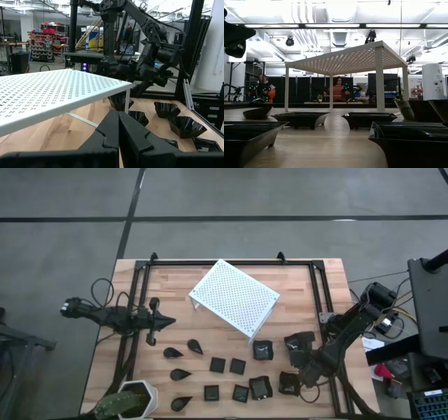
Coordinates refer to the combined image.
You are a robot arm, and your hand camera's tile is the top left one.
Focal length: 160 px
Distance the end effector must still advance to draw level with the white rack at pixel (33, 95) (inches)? 5.9 in
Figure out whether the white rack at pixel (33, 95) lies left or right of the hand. left
